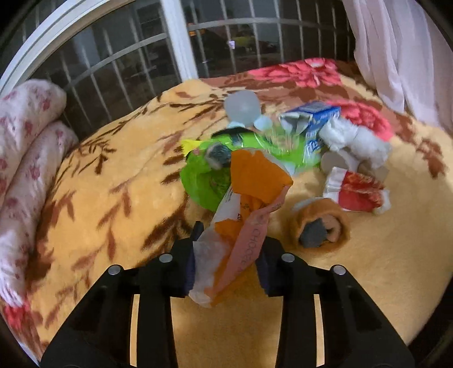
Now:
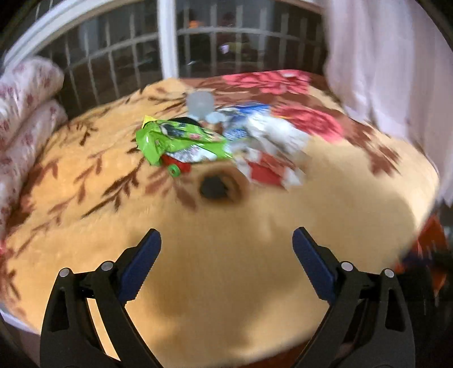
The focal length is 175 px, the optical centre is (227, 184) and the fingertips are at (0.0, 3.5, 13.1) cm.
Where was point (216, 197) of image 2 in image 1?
[318, 244]
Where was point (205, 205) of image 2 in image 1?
[305, 255]
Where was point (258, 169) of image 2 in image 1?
[347, 194]
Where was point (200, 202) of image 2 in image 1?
[298, 252]
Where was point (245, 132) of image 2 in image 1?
[317, 144]
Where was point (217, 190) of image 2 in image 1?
[318, 235]
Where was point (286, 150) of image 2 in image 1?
[368, 164]
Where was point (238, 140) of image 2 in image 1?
[311, 155]
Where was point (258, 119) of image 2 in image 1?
[336, 128]
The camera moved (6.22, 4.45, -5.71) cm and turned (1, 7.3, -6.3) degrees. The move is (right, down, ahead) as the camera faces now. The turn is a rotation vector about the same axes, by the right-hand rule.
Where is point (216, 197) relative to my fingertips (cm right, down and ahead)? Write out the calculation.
Same point in image 1: (318, 244)
Lens distortion: too large to triangulate
Estimated depth ≈ 18.5 cm
Right of the camera = (x − centre x) × depth ÷ focal length = (216 − 227) × 18.5 ÷ 175 = -1.2 cm
Down from the camera = (y − centre y) × depth ÷ focal length = (197 − 184) × 18.5 ÷ 175 = 1.4 cm
From the fingertips = (right, down, depth) − fingertips = (-1.2, 1.4, 18.5) − (0.0, 3.5, 13.1) = (-1.2, -2.1, 5.4) cm
Would the fingertips close on that exact spot? no
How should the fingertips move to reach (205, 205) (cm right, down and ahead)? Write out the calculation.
Same point in image 1: (305, 255)
Lens distortion: too large to triangulate
Estimated depth ≈ 19.0 cm
Right of the camera = (x − centre x) × depth ÷ focal length = (205 − 227) × 19.0 ÷ 175 = -2.4 cm
Down from the camera = (y − centre y) × depth ÷ focal length = (205 − 184) × 19.0 ÷ 175 = 2.3 cm
From the fingertips = (right, down, depth) − fingertips = (-2.4, 2.3, 19.0) − (0.0, 3.5, 13.1) = (-2.4, -1.2, 5.9) cm
Would the fingertips close on that exact spot? no
